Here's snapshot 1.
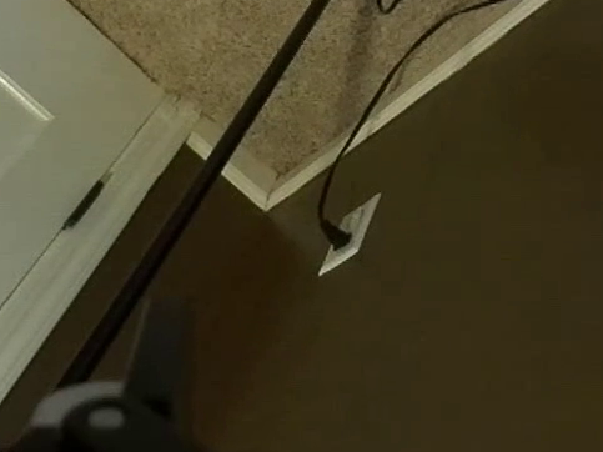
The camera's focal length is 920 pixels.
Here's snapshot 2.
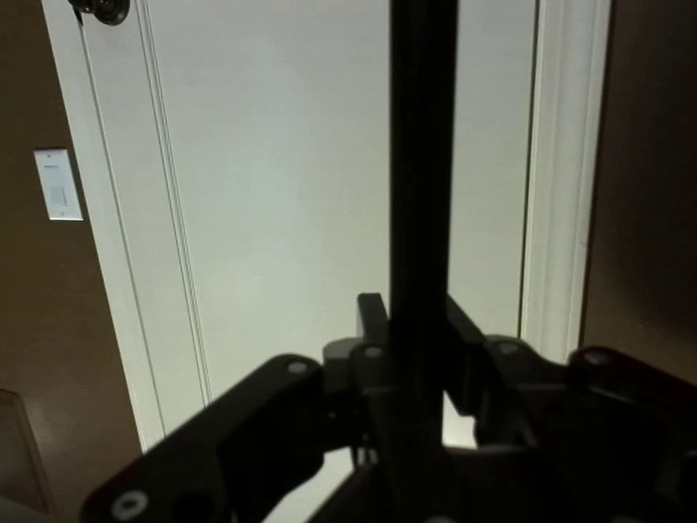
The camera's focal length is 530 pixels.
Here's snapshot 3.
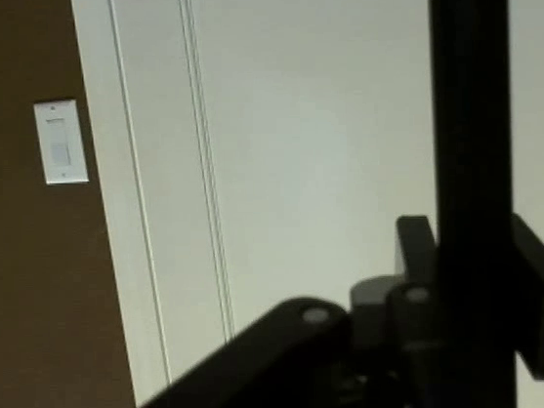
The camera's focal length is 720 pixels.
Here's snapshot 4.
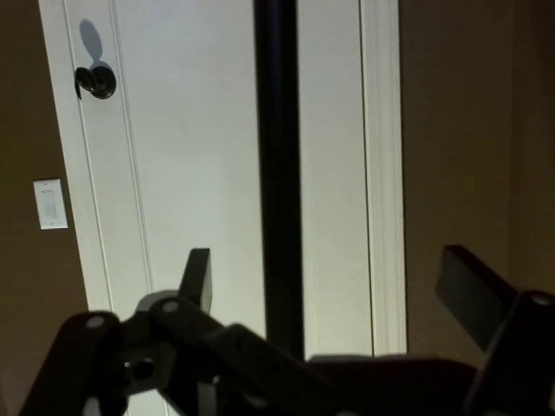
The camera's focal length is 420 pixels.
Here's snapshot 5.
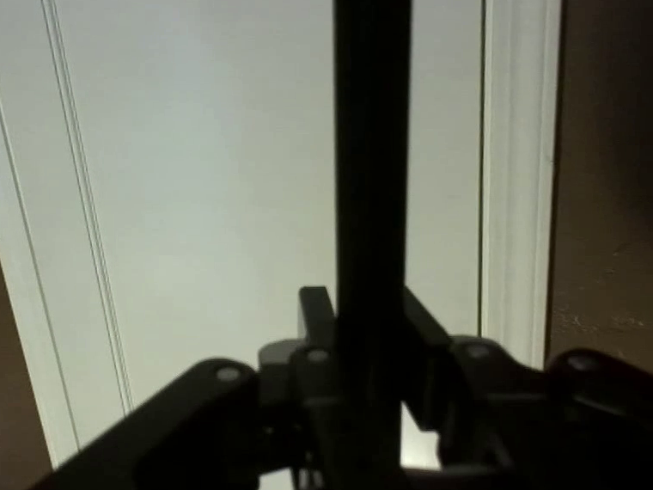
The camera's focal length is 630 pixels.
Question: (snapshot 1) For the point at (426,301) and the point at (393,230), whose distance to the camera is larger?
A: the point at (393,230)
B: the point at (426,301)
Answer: A

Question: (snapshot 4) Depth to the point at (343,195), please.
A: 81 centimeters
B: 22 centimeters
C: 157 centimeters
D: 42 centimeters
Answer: A

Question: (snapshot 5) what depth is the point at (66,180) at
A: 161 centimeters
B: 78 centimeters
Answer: B

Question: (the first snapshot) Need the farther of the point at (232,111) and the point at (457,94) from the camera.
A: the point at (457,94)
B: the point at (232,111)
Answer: B

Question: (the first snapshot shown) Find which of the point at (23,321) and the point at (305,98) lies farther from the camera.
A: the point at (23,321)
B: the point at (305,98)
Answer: B

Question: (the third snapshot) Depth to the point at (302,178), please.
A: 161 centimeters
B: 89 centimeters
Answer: B

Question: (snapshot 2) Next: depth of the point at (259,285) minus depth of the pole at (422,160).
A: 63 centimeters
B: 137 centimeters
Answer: A

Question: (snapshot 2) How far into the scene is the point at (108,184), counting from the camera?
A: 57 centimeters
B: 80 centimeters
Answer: B

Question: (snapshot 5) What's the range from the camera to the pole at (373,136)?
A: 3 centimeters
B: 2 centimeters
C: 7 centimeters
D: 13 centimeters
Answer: D

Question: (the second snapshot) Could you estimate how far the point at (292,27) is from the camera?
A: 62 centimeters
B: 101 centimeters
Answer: A

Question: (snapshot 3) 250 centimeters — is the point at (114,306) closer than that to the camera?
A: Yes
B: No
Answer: A

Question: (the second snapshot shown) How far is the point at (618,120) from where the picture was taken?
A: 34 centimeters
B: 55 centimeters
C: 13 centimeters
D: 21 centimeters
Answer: B

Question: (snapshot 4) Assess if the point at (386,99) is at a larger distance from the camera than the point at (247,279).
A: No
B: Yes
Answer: A

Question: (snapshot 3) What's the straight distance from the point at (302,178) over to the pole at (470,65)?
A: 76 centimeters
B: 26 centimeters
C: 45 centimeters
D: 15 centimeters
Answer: A

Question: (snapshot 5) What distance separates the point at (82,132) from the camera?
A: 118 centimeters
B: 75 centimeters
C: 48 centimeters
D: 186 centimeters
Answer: B

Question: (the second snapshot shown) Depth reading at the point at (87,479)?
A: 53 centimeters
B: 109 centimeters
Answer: B

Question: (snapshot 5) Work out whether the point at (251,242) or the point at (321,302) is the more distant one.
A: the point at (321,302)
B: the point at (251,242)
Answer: B

